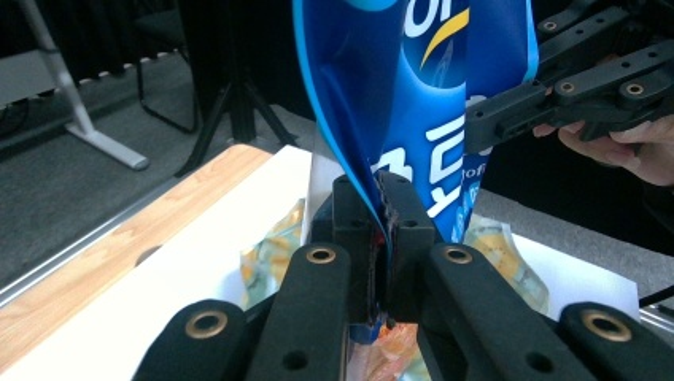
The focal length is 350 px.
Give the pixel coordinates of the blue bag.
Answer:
(398,96)

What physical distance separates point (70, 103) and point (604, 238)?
218.7cm

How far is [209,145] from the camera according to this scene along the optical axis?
4.771ft

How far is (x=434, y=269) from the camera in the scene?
6.8 centimetres

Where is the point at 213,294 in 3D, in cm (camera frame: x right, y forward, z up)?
(-12.9, 35.9, -10.8)

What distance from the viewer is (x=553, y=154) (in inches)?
45.53

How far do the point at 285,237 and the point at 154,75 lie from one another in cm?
212.3

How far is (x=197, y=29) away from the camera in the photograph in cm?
125.7

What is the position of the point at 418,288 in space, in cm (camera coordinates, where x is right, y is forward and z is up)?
(1.9, 7.9, -2.2)

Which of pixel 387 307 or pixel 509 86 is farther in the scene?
pixel 509 86

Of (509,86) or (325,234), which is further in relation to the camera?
(509,86)

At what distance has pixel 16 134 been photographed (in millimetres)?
1543

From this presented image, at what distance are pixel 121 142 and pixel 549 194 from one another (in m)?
1.794

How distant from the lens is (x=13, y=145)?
1.486 m

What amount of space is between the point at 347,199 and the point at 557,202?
1393 mm

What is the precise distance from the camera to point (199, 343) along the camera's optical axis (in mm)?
52

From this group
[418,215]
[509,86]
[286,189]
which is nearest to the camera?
[418,215]

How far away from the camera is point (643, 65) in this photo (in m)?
0.134
